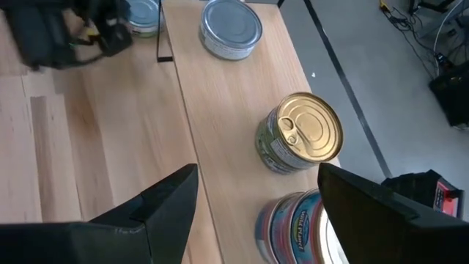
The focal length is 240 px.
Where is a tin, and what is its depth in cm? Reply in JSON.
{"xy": [230, 32], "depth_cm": 31.4}
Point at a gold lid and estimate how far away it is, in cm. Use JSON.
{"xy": [310, 127], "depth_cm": 26.4}
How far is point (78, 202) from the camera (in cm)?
34.2
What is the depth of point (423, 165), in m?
1.854
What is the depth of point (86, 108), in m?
0.388
